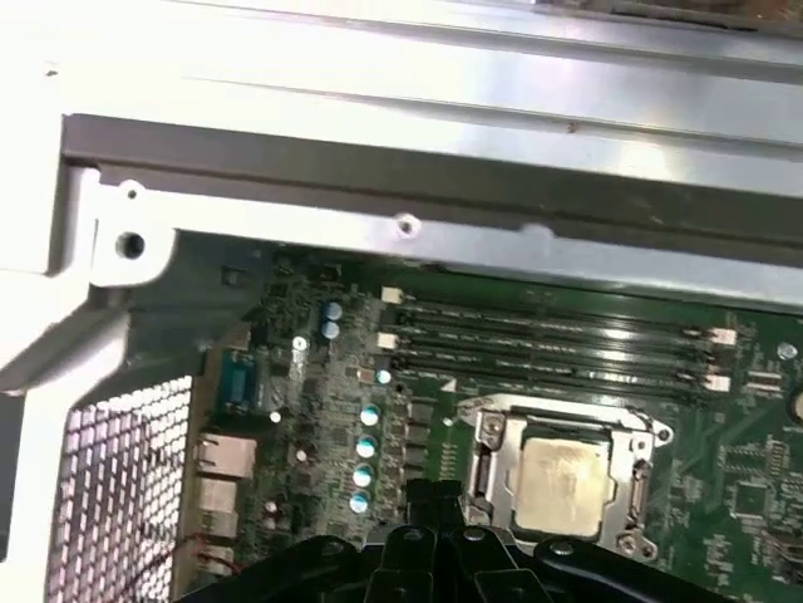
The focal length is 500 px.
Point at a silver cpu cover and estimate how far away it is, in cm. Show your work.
Location: (558, 467)
Edges: (470, 466), (647, 486)
Apparent size = sqrt((647 - 470)^2 + (486 - 466)^2) = 178 px
True size ≈ 8.2 cm
Depth = focal length * true size / apparent size = 500 * 8.2 / 178 = 23.0 cm
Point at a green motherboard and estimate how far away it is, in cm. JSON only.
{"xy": [358, 364], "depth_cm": 23.8}
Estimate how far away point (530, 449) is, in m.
0.228
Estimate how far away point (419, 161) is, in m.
0.086
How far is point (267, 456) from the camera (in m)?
0.236
